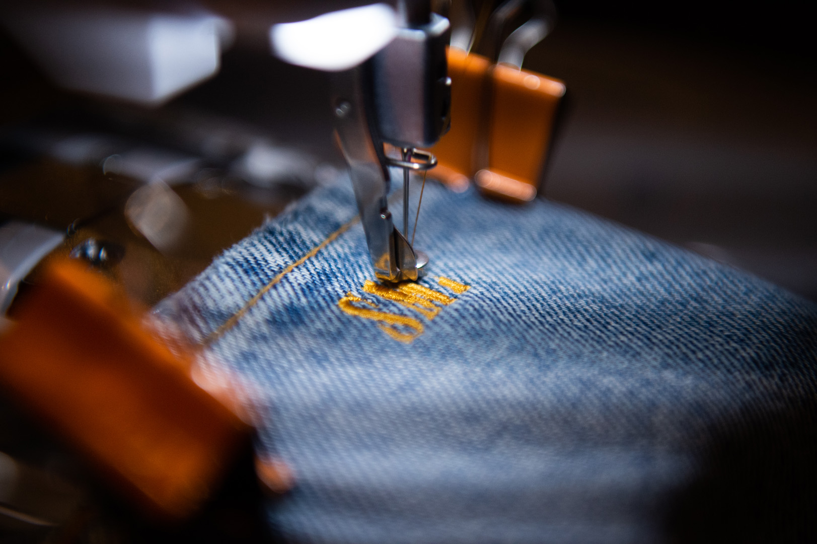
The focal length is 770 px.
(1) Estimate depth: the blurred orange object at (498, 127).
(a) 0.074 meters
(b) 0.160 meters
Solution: (b)
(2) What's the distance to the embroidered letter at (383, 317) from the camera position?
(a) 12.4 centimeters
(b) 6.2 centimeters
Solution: (a)
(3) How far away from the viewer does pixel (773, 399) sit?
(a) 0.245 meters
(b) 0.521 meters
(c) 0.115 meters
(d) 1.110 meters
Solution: (c)
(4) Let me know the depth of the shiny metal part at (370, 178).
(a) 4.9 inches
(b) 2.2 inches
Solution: (a)
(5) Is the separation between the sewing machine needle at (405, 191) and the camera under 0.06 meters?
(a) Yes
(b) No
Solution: (b)
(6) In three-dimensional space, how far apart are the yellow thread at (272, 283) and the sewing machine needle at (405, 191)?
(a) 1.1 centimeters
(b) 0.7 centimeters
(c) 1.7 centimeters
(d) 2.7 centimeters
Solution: (d)
